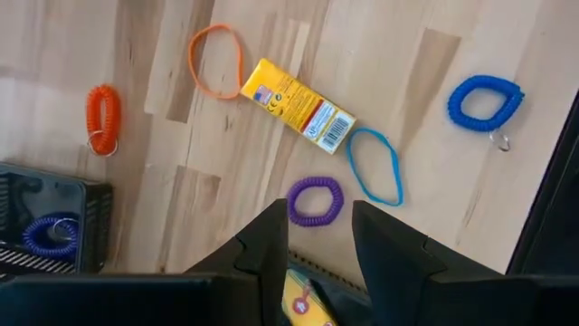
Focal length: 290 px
(1) Looking from the camera, on which side of the yellow packet at (290, 100) would you fail to find the orange coil at (103, 134), left or right?
Solution: Right.
(2) Swinging the camera to the right, is the orange coil at (103, 134) lost from view earlier or later than the middle of the current shot?
Solution: Earlier.
